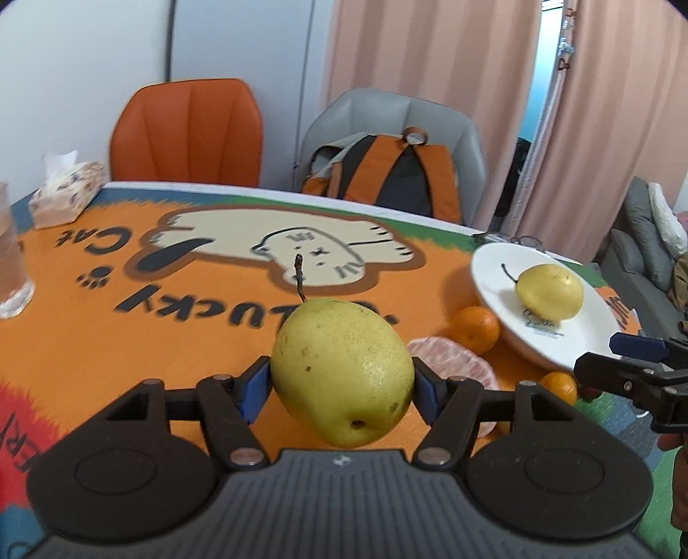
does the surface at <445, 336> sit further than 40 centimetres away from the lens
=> nope
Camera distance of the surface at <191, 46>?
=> Maybe 74.3 centimetres.
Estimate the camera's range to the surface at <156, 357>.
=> 21.3 centimetres from the camera.
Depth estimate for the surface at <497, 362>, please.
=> Maybe 25.9 centimetres.
